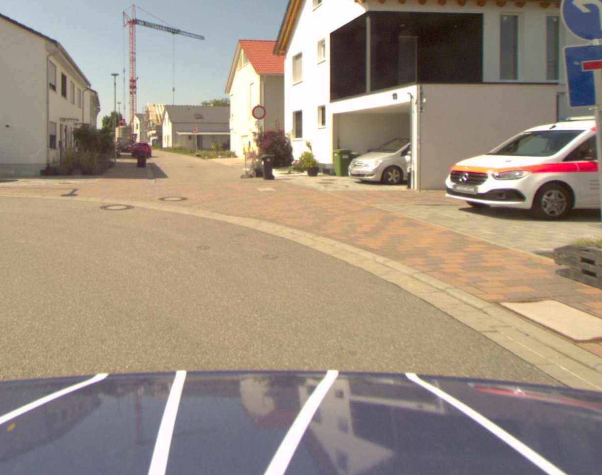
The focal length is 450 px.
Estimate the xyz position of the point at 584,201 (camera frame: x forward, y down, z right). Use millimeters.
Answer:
(9004, -742, 4535)

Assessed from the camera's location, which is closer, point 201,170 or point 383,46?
point 383,46

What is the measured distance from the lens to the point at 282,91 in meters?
29.1

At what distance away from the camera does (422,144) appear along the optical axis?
13634 mm

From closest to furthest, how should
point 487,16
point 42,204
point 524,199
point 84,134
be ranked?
point 524,199 → point 42,204 → point 487,16 → point 84,134

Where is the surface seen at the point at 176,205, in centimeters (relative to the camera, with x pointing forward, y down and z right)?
(1086, -74, -307)

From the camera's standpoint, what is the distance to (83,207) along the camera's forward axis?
406 inches

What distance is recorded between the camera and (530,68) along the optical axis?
1755 cm

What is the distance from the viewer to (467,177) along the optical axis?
9.29 m

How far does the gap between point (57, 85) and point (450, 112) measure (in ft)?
56.7

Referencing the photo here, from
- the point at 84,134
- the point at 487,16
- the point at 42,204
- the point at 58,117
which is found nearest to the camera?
the point at 42,204

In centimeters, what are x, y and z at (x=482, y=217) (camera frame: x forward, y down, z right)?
(996, -48, 333)

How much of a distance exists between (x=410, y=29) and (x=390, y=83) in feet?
7.33

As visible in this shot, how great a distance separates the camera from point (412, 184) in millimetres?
13911

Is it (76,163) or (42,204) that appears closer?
(42,204)

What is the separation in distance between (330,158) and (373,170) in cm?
454

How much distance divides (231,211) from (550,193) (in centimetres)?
574

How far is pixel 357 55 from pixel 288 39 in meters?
5.73

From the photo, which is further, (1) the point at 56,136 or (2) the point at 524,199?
(1) the point at 56,136

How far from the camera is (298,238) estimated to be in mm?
7708

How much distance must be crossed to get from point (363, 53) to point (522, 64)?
535cm

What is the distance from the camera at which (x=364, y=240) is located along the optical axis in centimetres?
773

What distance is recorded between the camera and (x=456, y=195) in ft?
31.0
